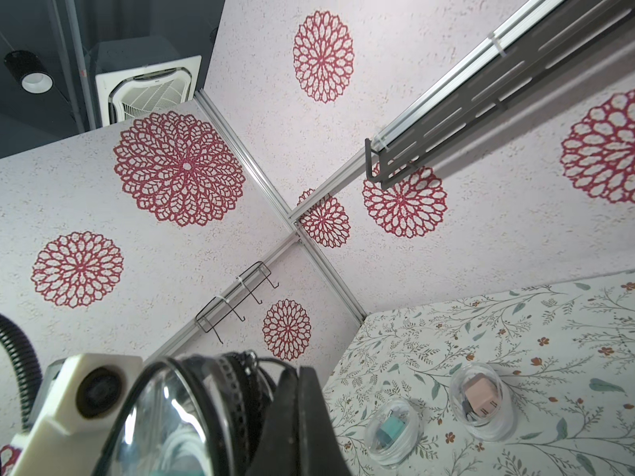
Find the depth of the teal case @ column 393, row 432. Give it in centimetres. No need to be exact.
approx. 47 cm
the depth at the spot at column 557, row 248? Give it in centimetres. No need to be exact.
approx. 56 cm
How far back from the lens is the spot at column 115, row 331? Give it in centimetres. No need to be exact.
approx. 60 cm
From where this photo was taken, how far away is the spot at column 577, row 153? Give it in centimetres. No need to be exact.
approx. 47 cm
Tell me how far into the scene the spot at column 322, row 66 sits, measured from the camera. Give it in centimetres. No need to be exact.
approx. 62 cm
